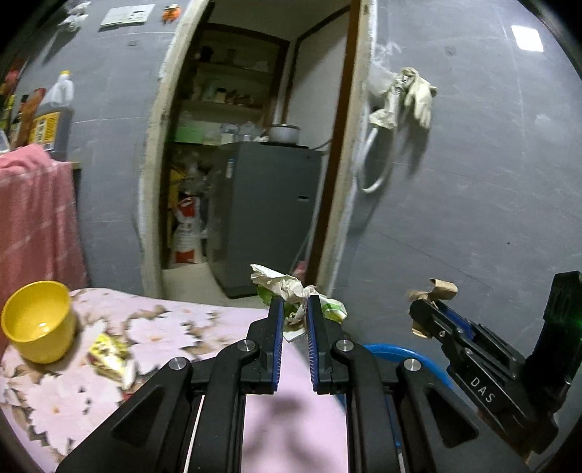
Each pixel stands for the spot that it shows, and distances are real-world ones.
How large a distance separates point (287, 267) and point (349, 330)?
51.3 cm

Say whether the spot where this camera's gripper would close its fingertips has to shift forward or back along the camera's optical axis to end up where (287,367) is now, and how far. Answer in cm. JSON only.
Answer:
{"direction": "forward", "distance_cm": 11.9}

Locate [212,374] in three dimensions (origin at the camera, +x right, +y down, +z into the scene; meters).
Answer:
(-0.026, 0.043, 0.062)

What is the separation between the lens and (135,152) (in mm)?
464

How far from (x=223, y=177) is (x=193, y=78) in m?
1.121

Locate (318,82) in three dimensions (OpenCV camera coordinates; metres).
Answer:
(0.176, -1.104, 1.219)

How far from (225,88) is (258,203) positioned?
128.2cm

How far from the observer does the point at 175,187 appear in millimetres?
1334

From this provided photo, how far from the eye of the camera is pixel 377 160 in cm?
80.7

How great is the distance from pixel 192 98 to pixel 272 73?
744 millimetres

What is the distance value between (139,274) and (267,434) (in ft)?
2.074

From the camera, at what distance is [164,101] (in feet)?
1.482

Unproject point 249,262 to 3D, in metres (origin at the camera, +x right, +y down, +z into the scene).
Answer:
(-0.229, 0.093, 1.178)

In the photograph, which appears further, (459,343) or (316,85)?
(316,85)

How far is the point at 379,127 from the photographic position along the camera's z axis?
65.8 centimetres

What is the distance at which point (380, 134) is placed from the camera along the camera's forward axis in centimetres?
76.3

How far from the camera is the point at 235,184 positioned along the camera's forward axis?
98.4 cm

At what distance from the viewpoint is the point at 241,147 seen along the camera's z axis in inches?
36.82

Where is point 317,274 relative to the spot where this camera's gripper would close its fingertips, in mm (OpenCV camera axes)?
(112, 97, 867)

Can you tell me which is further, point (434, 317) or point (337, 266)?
point (337, 266)

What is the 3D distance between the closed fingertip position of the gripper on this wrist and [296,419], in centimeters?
15.5

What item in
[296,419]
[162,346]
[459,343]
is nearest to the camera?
[459,343]

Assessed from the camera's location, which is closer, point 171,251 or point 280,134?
point 280,134

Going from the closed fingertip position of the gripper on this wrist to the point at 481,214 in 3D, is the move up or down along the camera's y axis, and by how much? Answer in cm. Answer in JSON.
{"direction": "up", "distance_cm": 12.6}

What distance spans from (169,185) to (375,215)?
1257mm

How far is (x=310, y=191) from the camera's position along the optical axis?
121.4cm

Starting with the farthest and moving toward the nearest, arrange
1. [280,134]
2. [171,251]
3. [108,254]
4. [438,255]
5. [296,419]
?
[171,251] → [280,134] → [438,255] → [108,254] → [296,419]
